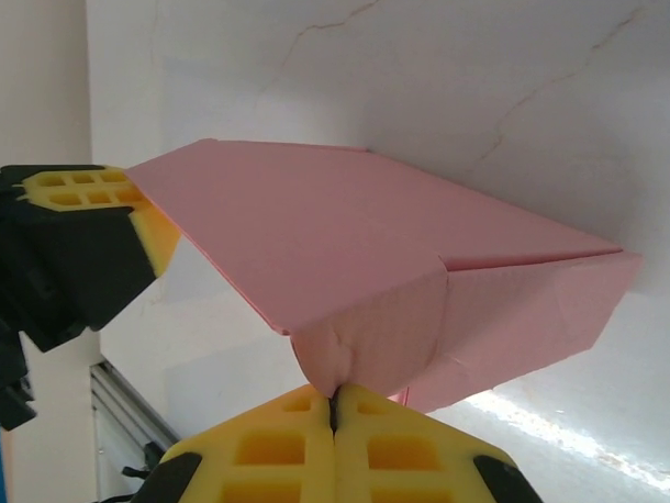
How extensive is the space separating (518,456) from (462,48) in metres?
0.204

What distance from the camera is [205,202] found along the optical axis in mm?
132

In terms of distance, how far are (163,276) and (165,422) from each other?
18.7 centimetres

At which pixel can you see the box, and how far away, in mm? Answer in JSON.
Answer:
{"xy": [344, 235], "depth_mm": 116}

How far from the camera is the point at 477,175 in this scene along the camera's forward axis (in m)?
0.214

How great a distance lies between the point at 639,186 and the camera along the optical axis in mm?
169

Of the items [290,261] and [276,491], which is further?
[290,261]

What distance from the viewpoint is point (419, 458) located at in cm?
7.1

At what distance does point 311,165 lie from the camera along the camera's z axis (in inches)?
7.24

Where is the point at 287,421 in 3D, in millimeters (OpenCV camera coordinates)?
(-8, 29, 73)

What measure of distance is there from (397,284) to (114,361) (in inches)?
24.90

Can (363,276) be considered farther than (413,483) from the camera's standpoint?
Yes

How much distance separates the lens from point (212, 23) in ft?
1.149

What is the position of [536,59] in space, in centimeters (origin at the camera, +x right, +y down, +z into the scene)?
(8.9, -8.4, 18.9)

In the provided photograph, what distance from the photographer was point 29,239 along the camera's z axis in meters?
0.153

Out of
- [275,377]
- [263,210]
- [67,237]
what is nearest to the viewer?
[263,210]

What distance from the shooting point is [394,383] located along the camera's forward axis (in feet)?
0.350

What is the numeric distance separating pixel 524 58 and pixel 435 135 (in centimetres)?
5.3
